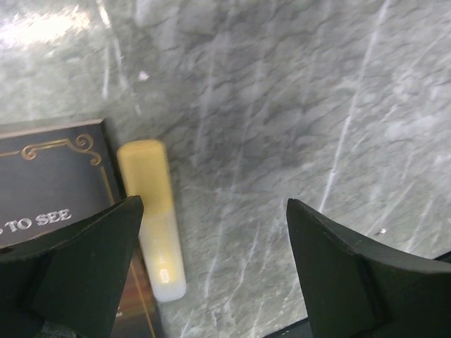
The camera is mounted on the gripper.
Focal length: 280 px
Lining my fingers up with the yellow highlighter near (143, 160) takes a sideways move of 3.7 centimetres left.
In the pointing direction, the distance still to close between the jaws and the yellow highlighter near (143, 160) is 1.5 centimetres.
